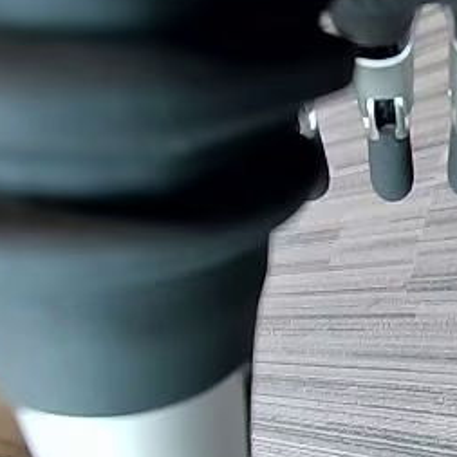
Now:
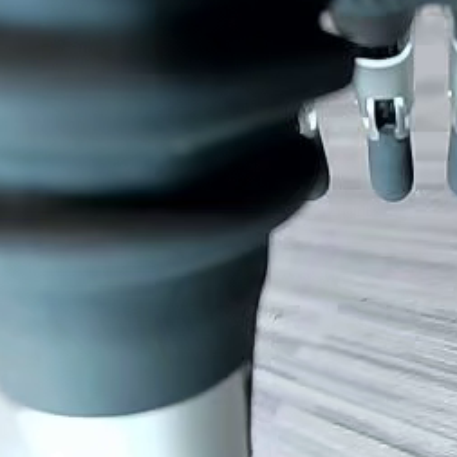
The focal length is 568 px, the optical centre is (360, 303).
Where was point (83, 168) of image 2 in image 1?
on the gripper
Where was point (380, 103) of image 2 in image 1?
on the gripper
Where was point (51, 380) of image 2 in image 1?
on the gripper
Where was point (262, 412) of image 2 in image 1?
out of view
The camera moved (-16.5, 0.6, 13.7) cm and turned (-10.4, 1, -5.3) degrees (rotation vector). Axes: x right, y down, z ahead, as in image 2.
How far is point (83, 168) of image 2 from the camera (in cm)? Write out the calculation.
Match in image 1: it moves with the camera, so can't triangulate
Depth: about 4.3 cm
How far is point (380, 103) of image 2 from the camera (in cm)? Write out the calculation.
Match in image 1: it moves with the camera, so can't triangulate
Depth: about 14.7 cm
